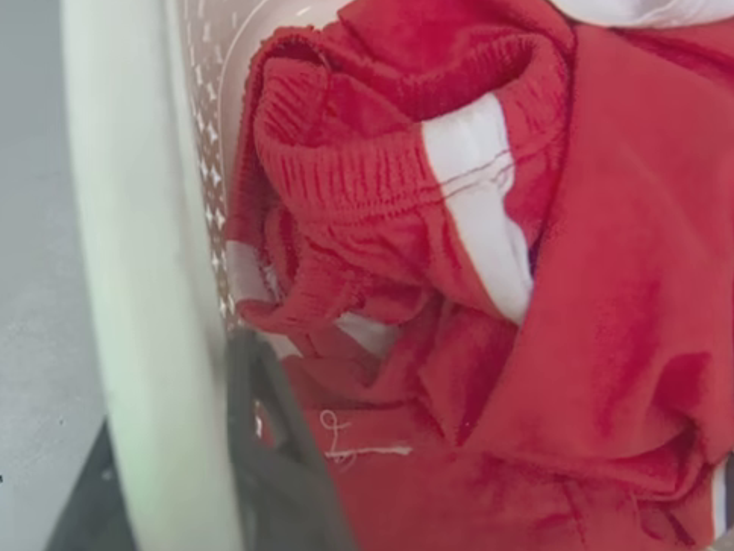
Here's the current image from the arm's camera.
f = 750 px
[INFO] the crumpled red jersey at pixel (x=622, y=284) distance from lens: 7.0 in
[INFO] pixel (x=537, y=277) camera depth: 7.1 in
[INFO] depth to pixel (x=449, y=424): 7.7 in
